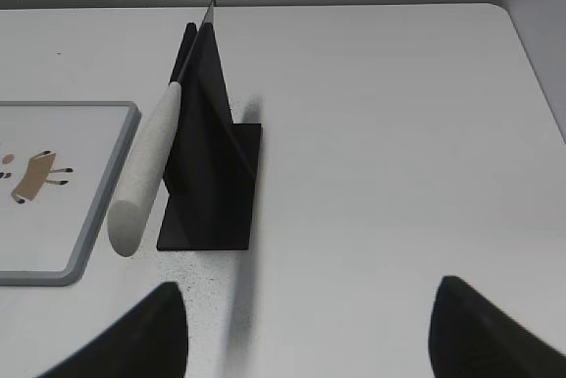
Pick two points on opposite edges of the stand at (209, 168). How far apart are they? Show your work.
Actual span ≈ 16.8 cm
Opposite edges: (202, 250), (220, 64)
Apparent span = sqrt((220 - 202)^2 + (250 - 64)^2) = 187 px
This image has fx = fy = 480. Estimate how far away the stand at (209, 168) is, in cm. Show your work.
Depth = focal length * actual span / apparent span = 480 * 16.8 / 187 = 43.1 cm
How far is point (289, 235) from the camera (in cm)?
41.7
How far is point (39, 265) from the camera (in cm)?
39.6
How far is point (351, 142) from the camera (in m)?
0.483
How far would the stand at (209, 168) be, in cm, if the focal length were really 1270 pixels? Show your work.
Depth = focal length * actual span / apparent span = 1270 * 16.8 / 187 = 114.1 cm
